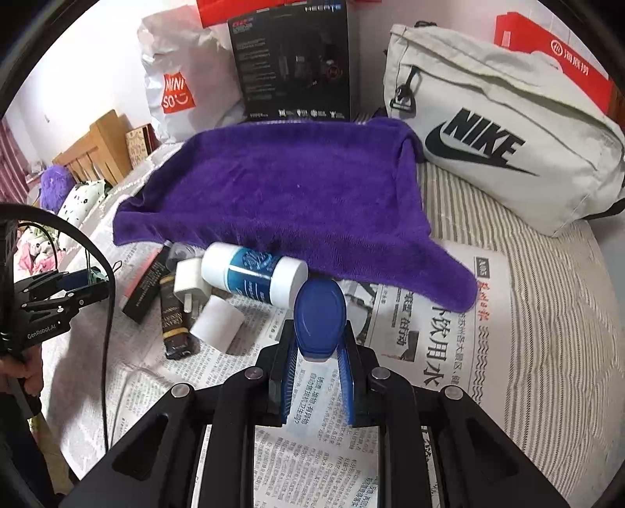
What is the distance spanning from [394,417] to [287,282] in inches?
4.30

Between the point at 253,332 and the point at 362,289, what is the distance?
0.284 ft

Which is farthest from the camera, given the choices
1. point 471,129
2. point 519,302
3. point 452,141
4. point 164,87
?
point 164,87

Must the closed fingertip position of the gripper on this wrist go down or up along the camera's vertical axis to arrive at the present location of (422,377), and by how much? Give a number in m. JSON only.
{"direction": "down", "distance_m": 0.037}

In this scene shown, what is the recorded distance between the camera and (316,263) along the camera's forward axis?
18.2cm

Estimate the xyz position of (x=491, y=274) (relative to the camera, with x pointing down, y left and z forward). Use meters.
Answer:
(0.007, -0.148, 0.164)

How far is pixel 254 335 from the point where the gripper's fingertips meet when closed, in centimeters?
5.9

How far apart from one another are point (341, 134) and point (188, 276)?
254 millimetres

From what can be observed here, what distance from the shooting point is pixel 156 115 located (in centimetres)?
35.8

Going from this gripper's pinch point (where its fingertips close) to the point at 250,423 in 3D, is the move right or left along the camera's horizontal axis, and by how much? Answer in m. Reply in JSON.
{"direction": "left", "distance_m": 0.020}

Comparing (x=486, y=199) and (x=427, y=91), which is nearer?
(x=427, y=91)

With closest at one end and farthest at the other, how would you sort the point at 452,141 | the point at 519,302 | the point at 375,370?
1. the point at 375,370
2. the point at 519,302
3. the point at 452,141

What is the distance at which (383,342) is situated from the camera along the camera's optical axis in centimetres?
15.3

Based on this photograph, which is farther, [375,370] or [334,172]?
[334,172]

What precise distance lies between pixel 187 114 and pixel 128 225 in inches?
10.55

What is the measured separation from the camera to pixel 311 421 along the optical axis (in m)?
0.125

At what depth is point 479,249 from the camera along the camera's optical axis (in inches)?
7.21

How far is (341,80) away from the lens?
30.1 centimetres

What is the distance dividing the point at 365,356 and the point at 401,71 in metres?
0.323

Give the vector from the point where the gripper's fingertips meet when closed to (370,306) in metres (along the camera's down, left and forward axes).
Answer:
(-0.007, -0.038, 0.041)

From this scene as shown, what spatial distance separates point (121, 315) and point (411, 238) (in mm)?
268

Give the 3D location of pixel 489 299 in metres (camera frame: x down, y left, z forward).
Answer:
(0.027, -0.137, 0.155)

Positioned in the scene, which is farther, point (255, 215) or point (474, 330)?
point (255, 215)

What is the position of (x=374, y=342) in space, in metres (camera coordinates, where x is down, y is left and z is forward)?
(0.052, -0.039, 0.154)

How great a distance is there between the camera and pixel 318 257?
0.177 metres

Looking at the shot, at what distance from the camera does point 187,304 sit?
0.527 feet

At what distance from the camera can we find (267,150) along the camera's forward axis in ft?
1.019
